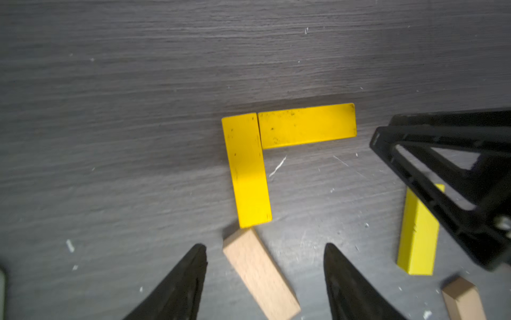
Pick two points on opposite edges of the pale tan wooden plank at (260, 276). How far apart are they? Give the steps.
True size ≈ 3.1 cm
Endpoints: (245, 286), (277, 266)
Apparent size = sqrt((277 - 245)^2 + (286 - 266)^2) = 38 px
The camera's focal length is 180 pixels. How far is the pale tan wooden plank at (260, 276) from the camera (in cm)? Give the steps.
Distance = focal length * true size / apparent size = 180 * 3.1 / 38 = 14.7 cm
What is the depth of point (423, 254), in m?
0.18
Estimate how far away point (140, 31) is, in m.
0.15
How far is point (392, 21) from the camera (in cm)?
18.2
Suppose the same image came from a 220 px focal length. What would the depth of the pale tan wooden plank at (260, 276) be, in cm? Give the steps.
Distance = focal length * true size / apparent size = 220 * 3.1 / 38 = 17.9 cm
